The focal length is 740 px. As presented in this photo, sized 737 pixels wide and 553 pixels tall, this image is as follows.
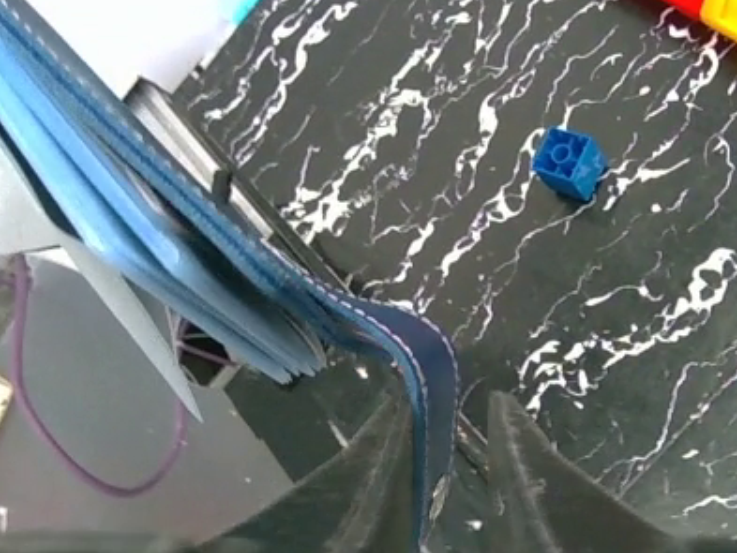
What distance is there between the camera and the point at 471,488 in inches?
19.65

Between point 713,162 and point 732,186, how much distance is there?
0.022m

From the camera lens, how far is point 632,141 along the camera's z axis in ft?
1.646

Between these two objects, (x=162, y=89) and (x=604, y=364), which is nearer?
(x=604, y=364)

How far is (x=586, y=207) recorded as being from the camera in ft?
1.665

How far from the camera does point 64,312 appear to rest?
31.63 inches

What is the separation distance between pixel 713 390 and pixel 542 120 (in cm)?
23.7

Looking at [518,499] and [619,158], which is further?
[619,158]

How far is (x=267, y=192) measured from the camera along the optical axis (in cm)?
68.6

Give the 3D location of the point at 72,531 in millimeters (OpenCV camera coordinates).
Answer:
(-273, 237, 705)

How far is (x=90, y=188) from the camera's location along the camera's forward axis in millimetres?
129

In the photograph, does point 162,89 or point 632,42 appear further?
point 162,89

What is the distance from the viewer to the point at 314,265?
63.0cm

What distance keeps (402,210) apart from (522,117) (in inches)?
4.70

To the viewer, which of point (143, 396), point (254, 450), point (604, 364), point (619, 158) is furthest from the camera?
point (143, 396)

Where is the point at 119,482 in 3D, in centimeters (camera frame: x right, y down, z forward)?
(-22.5, 18.8, 68.9)

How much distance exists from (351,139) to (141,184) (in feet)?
1.744

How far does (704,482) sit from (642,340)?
97 mm

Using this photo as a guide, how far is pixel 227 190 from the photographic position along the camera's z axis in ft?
2.301

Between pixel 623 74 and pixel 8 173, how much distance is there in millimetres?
453

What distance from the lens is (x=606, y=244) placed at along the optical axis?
0.491 metres

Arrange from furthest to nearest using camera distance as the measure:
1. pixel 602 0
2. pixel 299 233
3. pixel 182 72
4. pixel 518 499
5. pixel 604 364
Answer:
pixel 182 72, pixel 299 233, pixel 602 0, pixel 604 364, pixel 518 499

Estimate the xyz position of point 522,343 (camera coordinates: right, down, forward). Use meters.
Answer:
(0.108, 0.047, 0.505)
